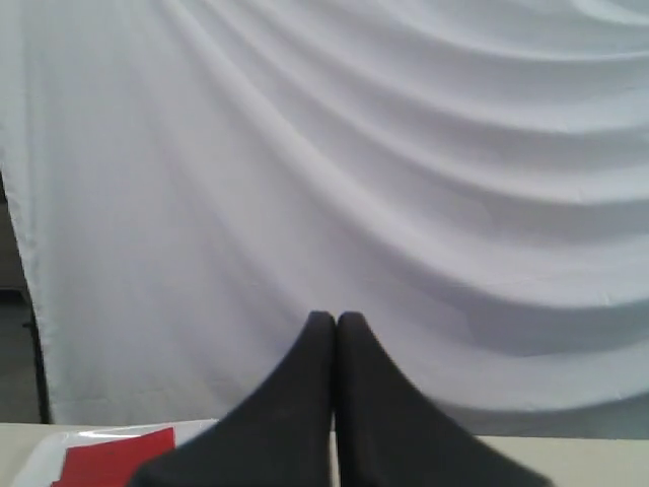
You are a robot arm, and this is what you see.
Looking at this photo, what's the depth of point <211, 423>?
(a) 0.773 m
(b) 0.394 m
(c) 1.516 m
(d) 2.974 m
a
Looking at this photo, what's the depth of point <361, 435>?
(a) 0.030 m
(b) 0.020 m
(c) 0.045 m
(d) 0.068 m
d
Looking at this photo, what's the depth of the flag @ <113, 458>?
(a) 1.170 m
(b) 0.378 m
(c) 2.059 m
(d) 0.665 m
d
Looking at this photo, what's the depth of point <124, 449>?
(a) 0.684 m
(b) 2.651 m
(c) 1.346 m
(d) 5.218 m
a
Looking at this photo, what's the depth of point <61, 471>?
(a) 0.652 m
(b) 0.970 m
a
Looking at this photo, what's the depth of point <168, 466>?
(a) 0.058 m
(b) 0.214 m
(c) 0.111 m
a
